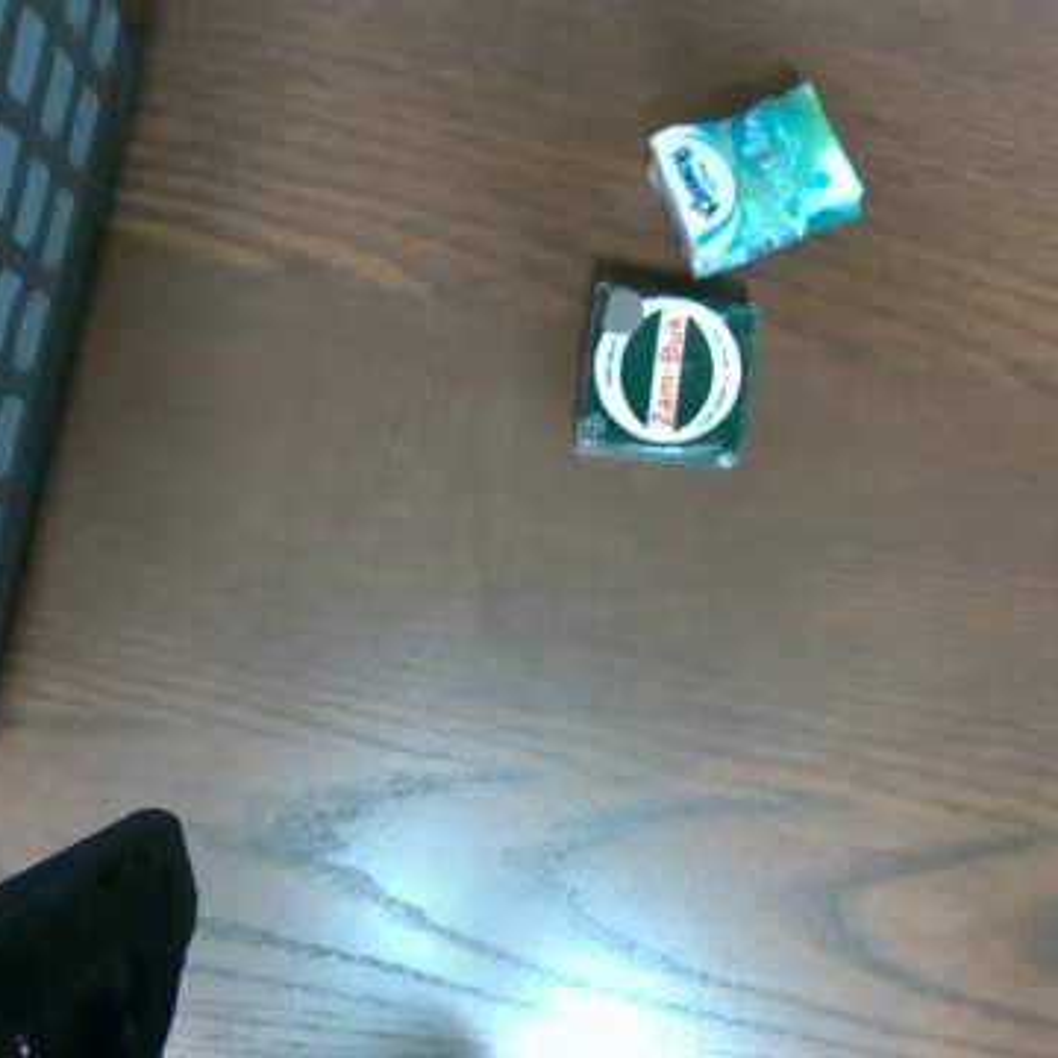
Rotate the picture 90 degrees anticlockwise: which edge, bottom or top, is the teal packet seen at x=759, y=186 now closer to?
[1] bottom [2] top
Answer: [2] top
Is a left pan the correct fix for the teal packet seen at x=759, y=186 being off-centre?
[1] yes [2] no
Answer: [2] no
